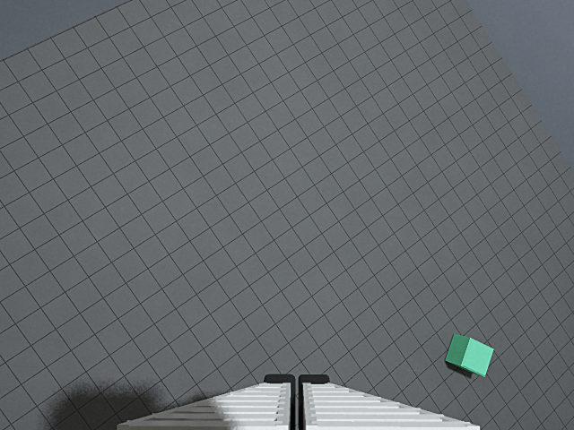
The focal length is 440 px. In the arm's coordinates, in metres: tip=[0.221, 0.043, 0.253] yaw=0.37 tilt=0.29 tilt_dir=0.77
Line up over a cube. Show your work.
Cube: at (469, 355)
Where the gripper would land: (225, 321)
Offset right in the picture ≈ 0.204 m
Offset up in the picture ≈ -0.032 m
Picture right, in the arm's axes = (cos(yaw), sin(yaw)) = (cos(0.37), sin(0.37)) = (0.932, 0.362)
Picture up, in the arm's axes = (-sin(yaw), cos(yaw)) = (-0.362, 0.932)
Move = offset right × picture right + offset up × picture up = 0.204 × (0.932, 0.362) + (-0.032) × (-0.362, 0.932) = (0.202, 0.044) m
Goal = tip + move = (0.221, 0.043) + (0.202, 0.044) = (0.423, 0.087) m
Distance to move = √(0.202² + 0.044²) = 0.207 m
Already lined up (within 0.02 m)? 0.207 ≥ 0.02, so no
